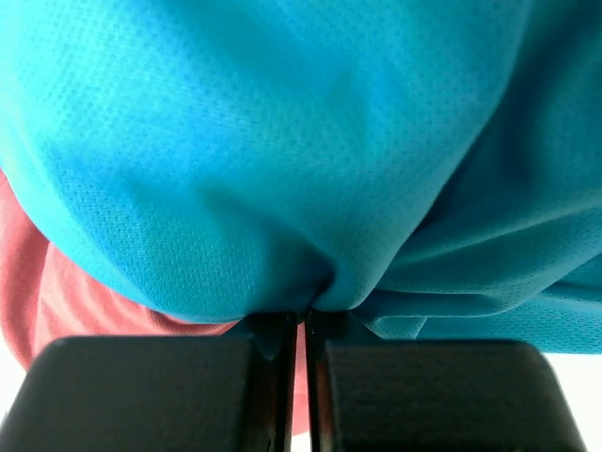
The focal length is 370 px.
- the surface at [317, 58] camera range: 66 millimeters
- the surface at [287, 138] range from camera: 70 millimeters
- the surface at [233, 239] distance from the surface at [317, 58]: 42 millimeters
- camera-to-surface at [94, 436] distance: 29 millimeters
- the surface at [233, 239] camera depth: 83 millimeters
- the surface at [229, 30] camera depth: 63 millimeters
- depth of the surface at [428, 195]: 79 millimeters
